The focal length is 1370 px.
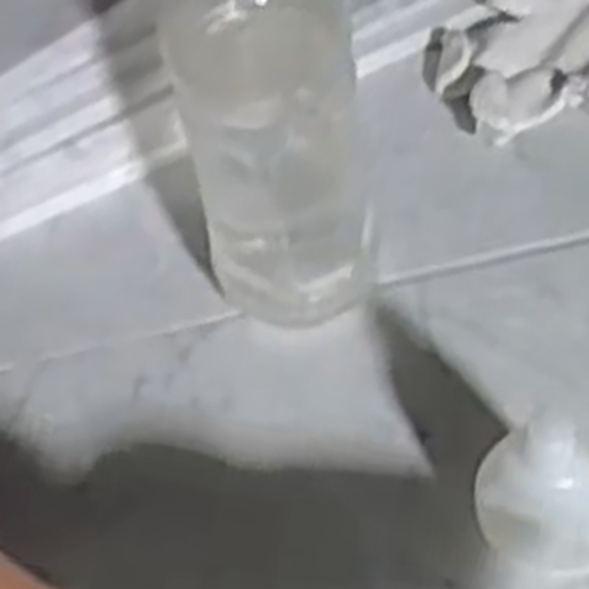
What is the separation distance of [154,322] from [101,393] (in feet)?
0.12

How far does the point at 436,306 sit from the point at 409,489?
0.08 metres

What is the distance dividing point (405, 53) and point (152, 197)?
0.14 meters

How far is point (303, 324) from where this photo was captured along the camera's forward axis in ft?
1.78

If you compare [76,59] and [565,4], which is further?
[565,4]

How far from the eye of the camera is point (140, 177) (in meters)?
0.60

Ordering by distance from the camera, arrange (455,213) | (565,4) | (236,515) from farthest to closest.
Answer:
(565,4), (455,213), (236,515)

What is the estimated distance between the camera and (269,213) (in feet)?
1.62

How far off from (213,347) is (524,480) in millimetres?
157

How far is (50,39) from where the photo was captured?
0.53 meters

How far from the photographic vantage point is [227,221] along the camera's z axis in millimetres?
524

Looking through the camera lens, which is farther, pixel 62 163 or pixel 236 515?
pixel 62 163

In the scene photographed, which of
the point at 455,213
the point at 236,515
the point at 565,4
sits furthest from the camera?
the point at 565,4

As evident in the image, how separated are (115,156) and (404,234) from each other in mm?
131

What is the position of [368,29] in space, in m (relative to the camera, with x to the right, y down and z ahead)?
(0.034, -0.120, 0.620)

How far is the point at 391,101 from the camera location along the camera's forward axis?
1.997 feet

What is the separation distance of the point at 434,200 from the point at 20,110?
0.570 ft

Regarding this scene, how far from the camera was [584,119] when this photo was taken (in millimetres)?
584

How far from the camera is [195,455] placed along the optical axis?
1.681ft

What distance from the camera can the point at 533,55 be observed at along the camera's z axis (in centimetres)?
61.5

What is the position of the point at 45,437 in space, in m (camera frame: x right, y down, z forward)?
(-0.095, 0.055, 0.528)

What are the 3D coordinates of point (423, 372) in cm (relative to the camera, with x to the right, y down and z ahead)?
(5.0, 3.0, 52.8)
